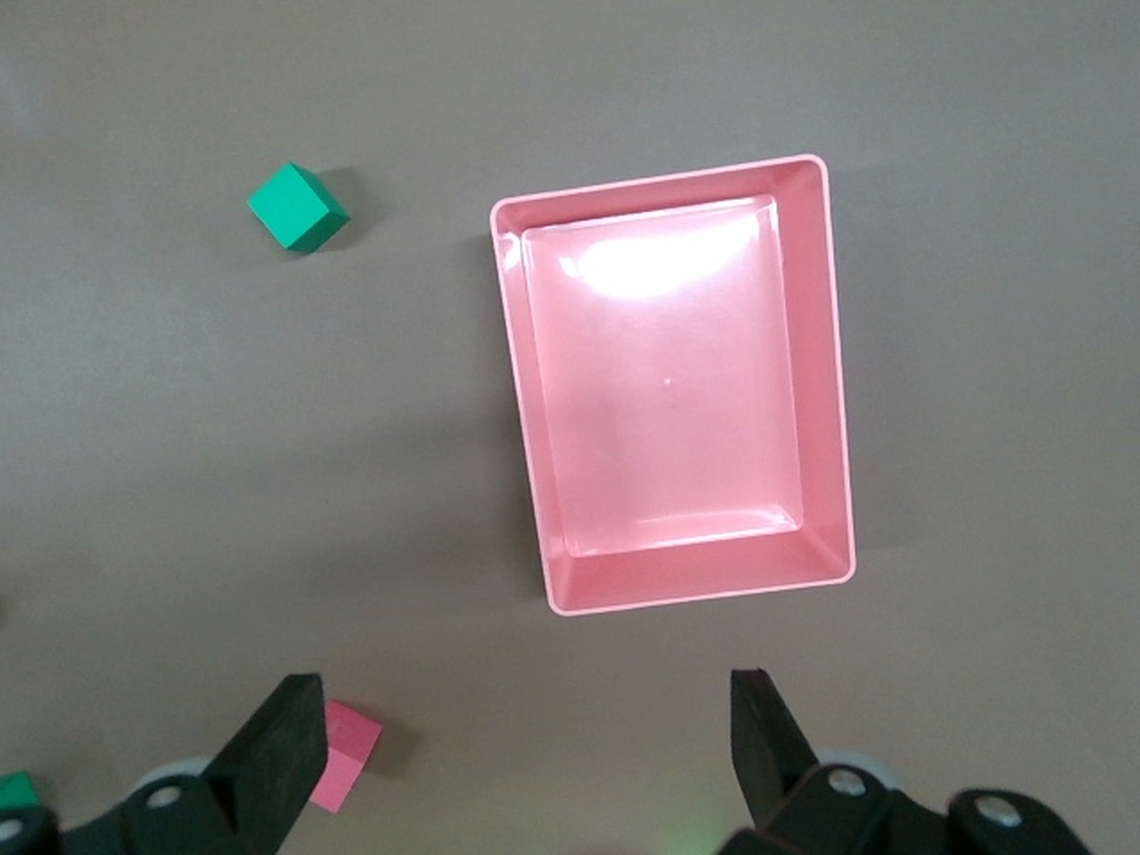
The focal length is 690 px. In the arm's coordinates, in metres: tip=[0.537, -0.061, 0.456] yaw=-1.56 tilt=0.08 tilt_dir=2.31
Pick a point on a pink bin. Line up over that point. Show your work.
Pink bin: pixel (820, 385)
Where the gripper would land: (586, 411)
Gap right in the picture ≈ 0.187 m
Gap up in the picture ≈ 0.028 m
Picture right, in the arm's axes = (cos(yaw), sin(yaw)) = (cos(-1.56), sin(-1.56)) = (0.011, -1.000)
Picture up, in the arm's axes = (-sin(yaw), cos(yaw)) = (1.000, 0.011)
Move = gap right × picture right + gap up × picture up = 0.187 × (0.011, -1.000) + 0.028 × (1.000, 0.011) = (0.030, -0.187) m
Goal = tip + move = (0.537, -0.061) + (0.030, -0.187) = (0.567, -0.248) m
Length of the move = √(0.030² + (-0.187)²) = 0.189 m
Lined up to begin with (within 0.02 m)? 0.189 ≥ 0.02, so no
